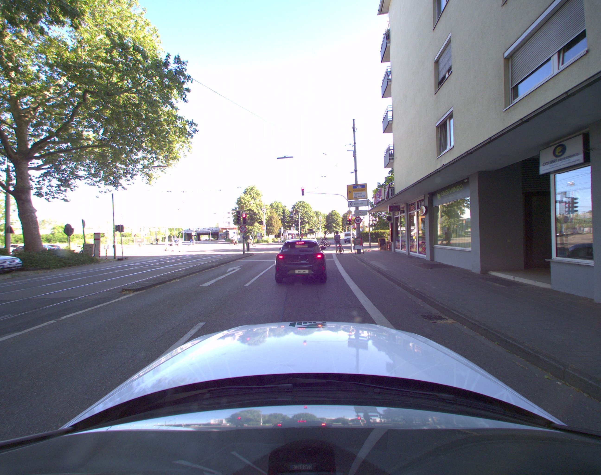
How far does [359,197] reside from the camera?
1747 centimetres

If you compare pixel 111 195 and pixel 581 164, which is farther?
pixel 111 195

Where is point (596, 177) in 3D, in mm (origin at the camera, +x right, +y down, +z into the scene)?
(5109, -1007, 3931)

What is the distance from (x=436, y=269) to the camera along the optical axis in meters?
8.06

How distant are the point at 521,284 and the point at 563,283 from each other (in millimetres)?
901

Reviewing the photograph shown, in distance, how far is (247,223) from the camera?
202 ft

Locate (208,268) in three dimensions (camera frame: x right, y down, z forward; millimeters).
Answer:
(-4549, 1508, 10675)

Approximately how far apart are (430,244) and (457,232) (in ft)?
4.25

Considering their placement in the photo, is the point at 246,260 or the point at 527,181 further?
the point at 246,260

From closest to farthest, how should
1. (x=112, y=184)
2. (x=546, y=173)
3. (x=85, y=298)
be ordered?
1. (x=546, y=173)
2. (x=85, y=298)
3. (x=112, y=184)

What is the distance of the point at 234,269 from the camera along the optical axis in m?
10.7

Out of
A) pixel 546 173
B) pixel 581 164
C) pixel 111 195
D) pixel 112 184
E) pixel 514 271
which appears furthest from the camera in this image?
pixel 112 184

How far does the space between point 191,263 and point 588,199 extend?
614 inches

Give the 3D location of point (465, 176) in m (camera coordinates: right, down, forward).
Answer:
(5.50, -2.01, 7.67)

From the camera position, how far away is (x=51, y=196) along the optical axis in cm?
1774

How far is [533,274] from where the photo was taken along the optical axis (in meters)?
6.09

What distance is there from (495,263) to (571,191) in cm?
305

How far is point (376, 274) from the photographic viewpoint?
8684 mm

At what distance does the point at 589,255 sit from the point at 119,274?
14.6 meters

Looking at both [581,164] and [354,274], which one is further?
[354,274]

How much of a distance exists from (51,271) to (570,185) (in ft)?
72.7

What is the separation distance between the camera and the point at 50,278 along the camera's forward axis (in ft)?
30.6

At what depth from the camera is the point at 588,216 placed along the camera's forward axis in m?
4.08
